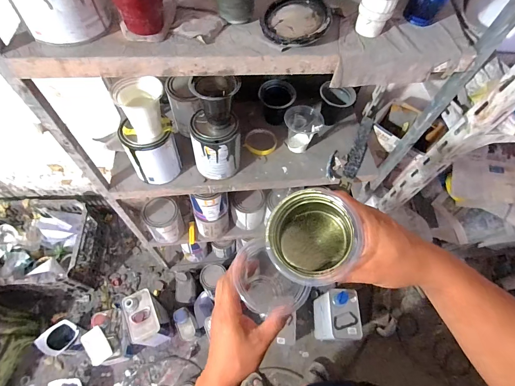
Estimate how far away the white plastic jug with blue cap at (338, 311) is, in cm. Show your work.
Edges: (338, 288), (338, 340)
Actual size ≈ 20.6 cm
Size in the image = 340 - 288 = 52 px
Focal length ≈ 280 px
Distance = focal length * actual size / size in the image = 280 * 20.6 / 52 = 110.9 cm
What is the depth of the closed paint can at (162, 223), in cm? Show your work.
Edges: (162, 197), (162, 243)
Actual size ≈ 14.6 cm
Size in the image = 243 - 197 = 46 px
Distance = focal length * actual size / size in the image = 280 * 14.6 / 46 = 88.9 cm
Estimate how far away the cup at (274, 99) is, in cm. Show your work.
Edges: (276, 78), (276, 125)
Actual size ≈ 12.1 cm
Size in the image = 125 - 78 = 47 px
Distance = focal length * actual size / size in the image = 280 * 12.1 / 47 = 72.1 cm
